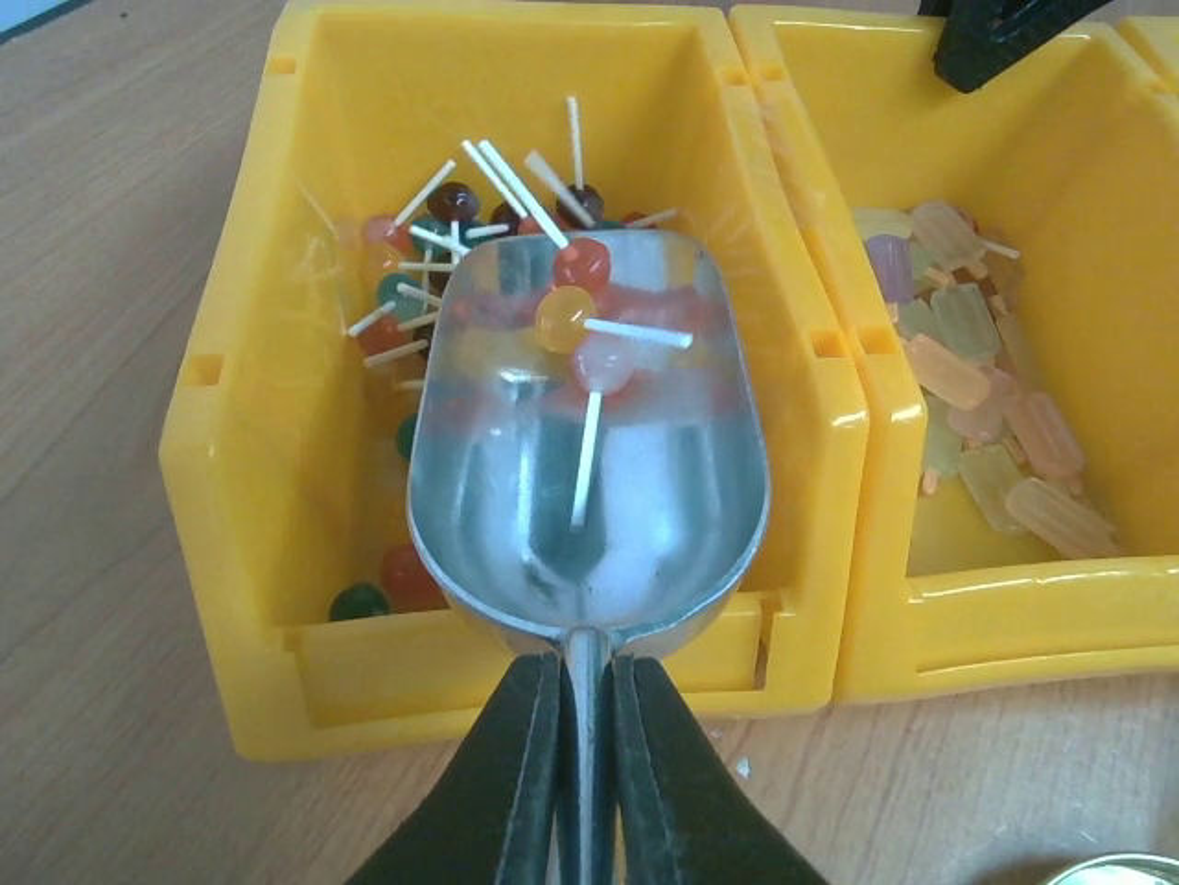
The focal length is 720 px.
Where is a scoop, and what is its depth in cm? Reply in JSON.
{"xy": [632, 579], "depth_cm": 10.6}
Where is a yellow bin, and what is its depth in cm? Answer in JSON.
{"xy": [1062, 152], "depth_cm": 22.1}
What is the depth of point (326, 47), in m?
0.194
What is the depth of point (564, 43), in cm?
20.2
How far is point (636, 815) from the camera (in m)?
0.060
